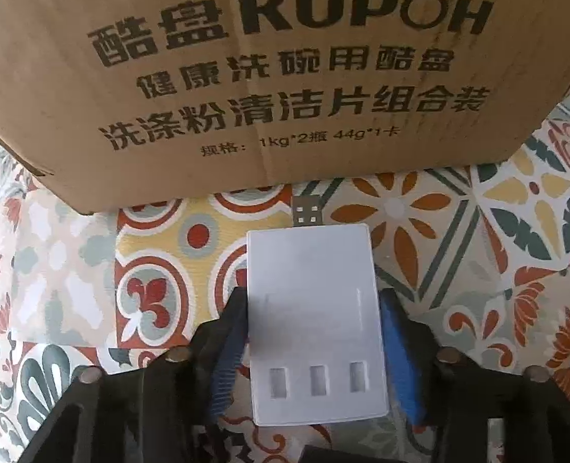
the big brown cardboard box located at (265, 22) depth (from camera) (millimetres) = 60
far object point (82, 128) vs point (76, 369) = point (76, 369)
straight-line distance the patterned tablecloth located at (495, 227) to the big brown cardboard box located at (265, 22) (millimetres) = 137
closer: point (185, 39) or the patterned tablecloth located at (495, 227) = point (185, 39)
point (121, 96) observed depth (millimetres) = 75
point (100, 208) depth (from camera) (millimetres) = 137
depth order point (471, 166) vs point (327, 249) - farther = point (471, 166)
